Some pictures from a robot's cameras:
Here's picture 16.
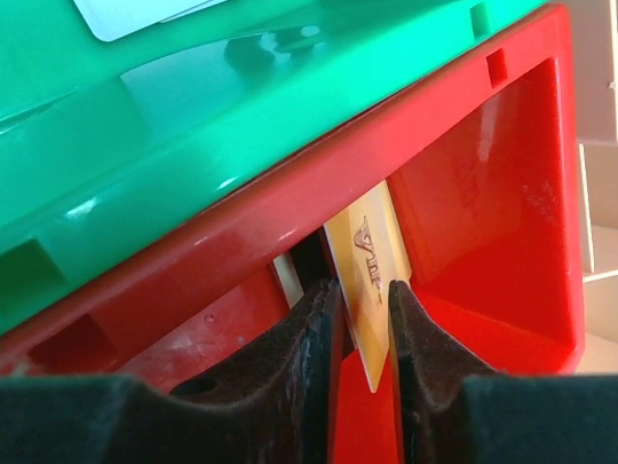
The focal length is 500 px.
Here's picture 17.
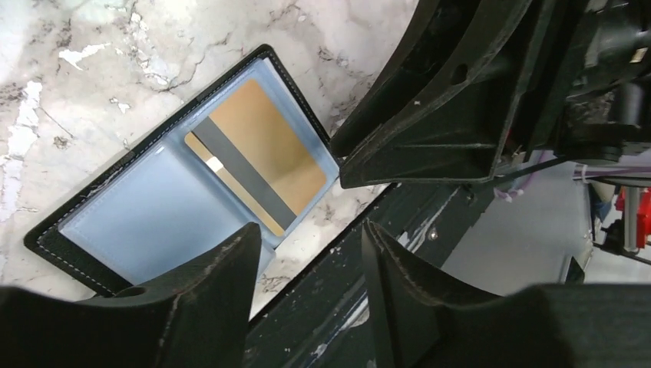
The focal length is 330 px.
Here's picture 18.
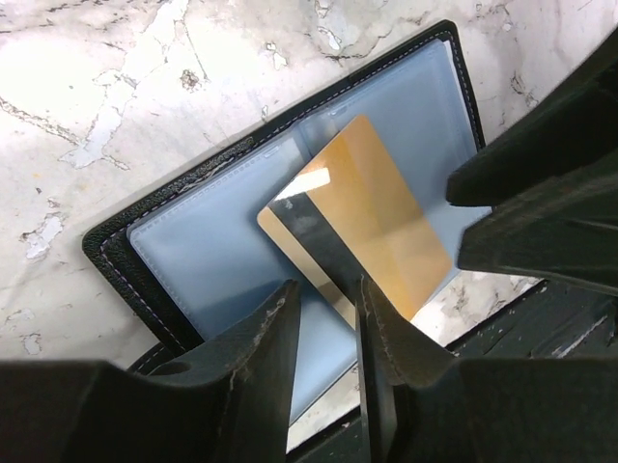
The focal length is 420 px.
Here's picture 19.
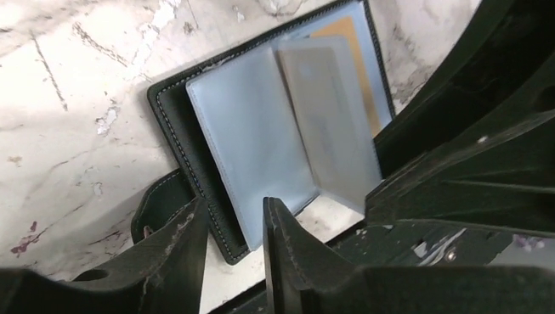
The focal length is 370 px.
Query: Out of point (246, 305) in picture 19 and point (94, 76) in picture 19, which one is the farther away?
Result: point (246, 305) in picture 19
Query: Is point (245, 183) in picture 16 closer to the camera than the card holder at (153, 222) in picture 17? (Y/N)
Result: Y
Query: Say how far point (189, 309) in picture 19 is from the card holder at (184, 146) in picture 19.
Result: ~8.5 centimetres
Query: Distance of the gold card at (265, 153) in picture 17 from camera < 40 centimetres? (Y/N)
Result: Y
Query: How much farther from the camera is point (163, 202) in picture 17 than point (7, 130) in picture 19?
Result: 3.2 centimetres
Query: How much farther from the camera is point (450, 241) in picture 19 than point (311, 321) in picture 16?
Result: 24.0 centimetres
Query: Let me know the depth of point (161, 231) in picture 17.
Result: ~16.5 centimetres
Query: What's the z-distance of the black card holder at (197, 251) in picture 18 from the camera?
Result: ~13.3 centimetres
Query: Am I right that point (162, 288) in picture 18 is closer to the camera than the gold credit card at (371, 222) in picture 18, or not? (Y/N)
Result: Y
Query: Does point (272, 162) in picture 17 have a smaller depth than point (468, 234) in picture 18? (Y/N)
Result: N
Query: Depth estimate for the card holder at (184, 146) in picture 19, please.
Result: ~17.0 centimetres
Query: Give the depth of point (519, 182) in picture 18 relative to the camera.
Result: ~15.0 centimetres
